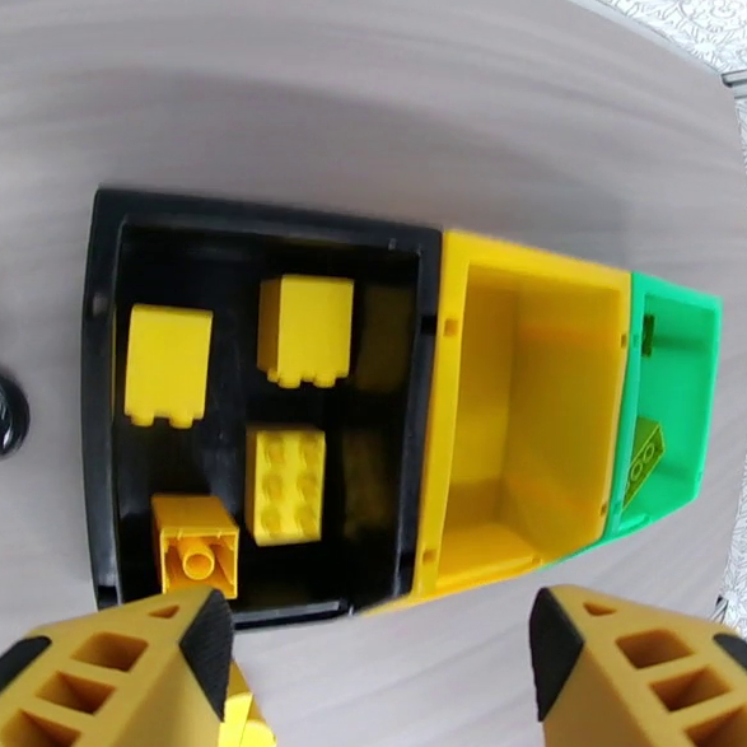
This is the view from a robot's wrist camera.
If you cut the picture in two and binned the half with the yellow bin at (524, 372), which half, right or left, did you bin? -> right
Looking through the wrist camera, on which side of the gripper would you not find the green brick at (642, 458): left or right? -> left
